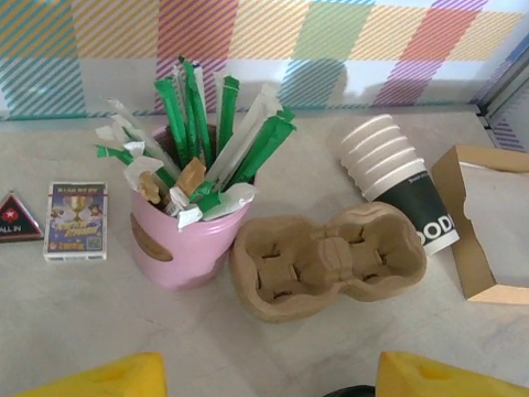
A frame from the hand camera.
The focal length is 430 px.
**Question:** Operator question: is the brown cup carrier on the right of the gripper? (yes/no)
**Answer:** yes

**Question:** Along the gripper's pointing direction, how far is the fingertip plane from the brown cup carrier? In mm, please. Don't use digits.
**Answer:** three hundred twelve millimetres

